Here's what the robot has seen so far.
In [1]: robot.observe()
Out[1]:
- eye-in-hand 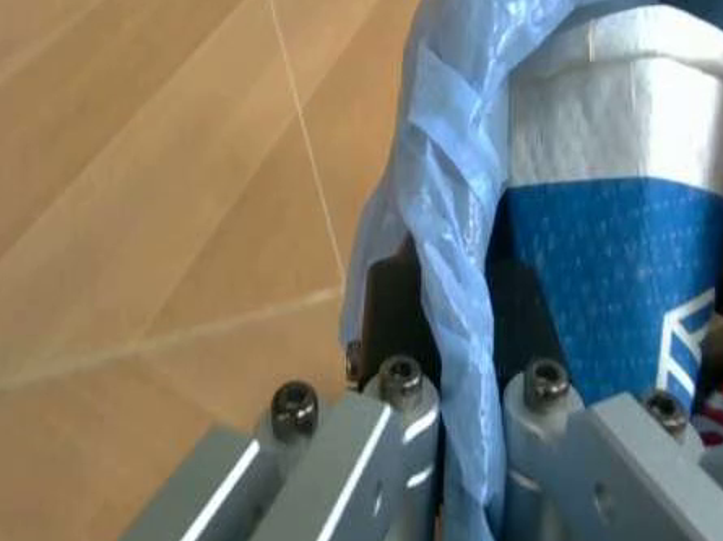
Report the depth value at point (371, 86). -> 690 mm
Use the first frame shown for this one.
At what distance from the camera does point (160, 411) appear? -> 474 mm
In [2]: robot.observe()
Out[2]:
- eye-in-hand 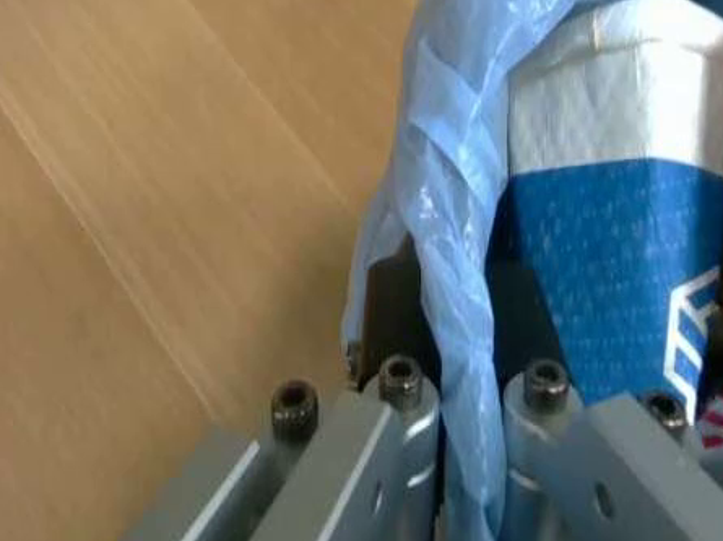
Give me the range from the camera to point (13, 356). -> 347 mm
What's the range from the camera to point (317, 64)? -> 415 mm
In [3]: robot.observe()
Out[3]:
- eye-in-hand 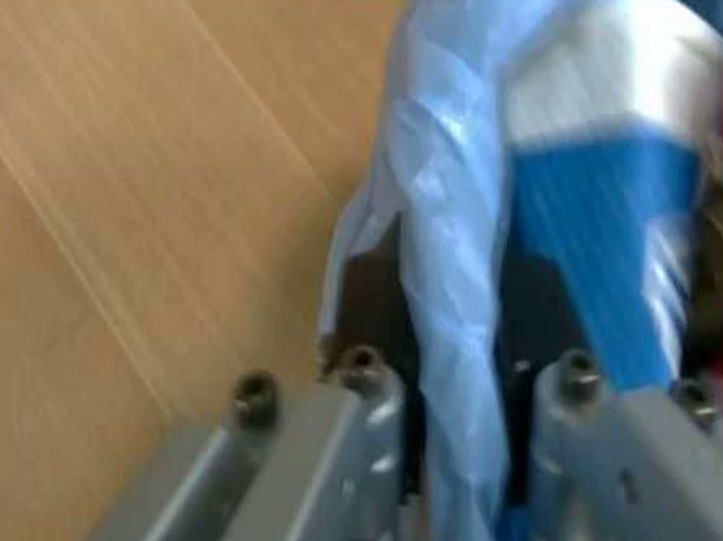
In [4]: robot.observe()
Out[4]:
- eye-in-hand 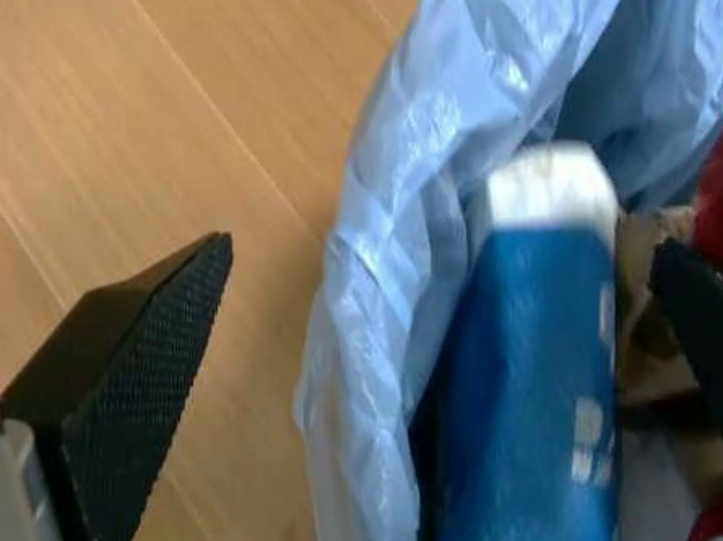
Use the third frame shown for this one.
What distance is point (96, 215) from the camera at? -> 342 mm
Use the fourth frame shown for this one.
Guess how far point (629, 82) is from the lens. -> 165 mm
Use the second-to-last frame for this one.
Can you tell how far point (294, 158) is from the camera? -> 359 mm
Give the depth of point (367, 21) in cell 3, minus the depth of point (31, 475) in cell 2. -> 58 mm
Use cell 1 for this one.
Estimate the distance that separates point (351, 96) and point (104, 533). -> 447 mm
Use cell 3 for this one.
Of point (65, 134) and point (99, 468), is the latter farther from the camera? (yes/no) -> no
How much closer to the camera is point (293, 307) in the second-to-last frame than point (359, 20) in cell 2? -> 95 mm
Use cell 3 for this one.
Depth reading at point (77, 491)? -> 302 mm
